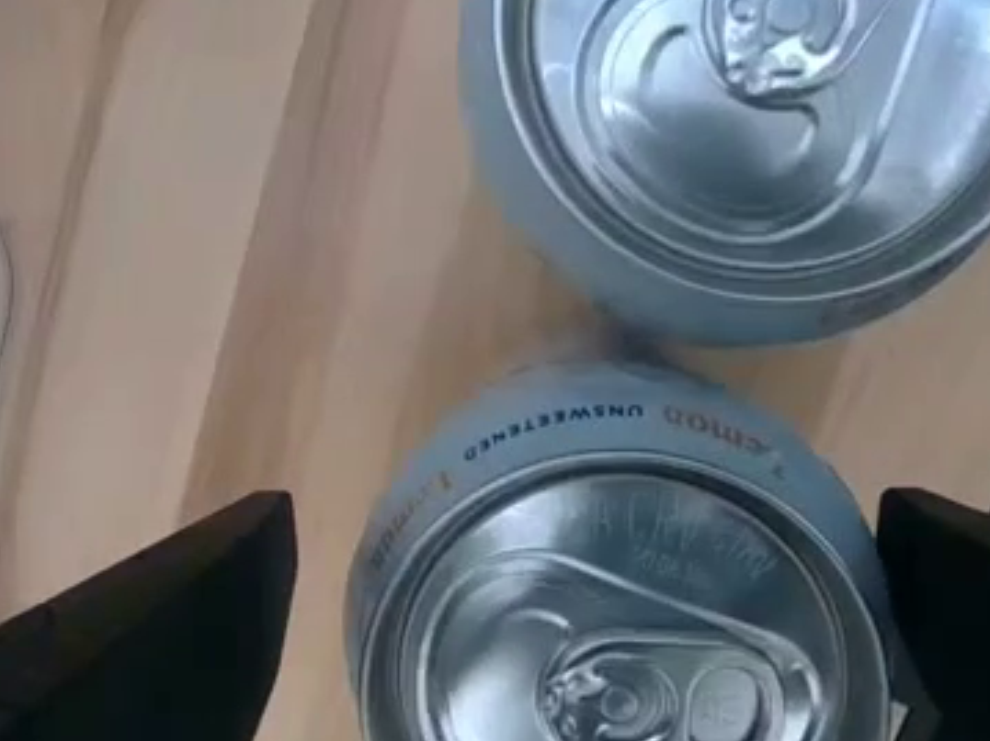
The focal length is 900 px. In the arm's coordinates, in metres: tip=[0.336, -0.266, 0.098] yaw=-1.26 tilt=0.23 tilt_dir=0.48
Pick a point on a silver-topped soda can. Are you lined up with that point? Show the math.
Silver-topped soda can: at (773, 53)
Spot straight below the gripper: (591, 537)
Gap right in the picture ≈ 0.016 m
Gap up in the picture ≈ 0.053 m
Picture right, in the arm's axes = (cos(yaw), sin(yaw)) = (cos(-1.26), sin(-1.26)) = (0.306, -0.952)
Picture up, in the arm's axes = (-sin(yaw), cos(yaw)) = (0.952, 0.306)
Move = gap right × picture right + gap up × picture up = 0.016 × (0.306, -0.952) + 0.053 × (0.952, 0.306) = (0.055, 0.001) m
New position = tip + move = (0.336, -0.266) + (0.055, 0.001) = (0.391, -0.265) m
Length of the move = √(0.055² + 0.001²) = 0.055 m
Lined up (within 0.02 m)? 0.055 ≥ 0.02, so no
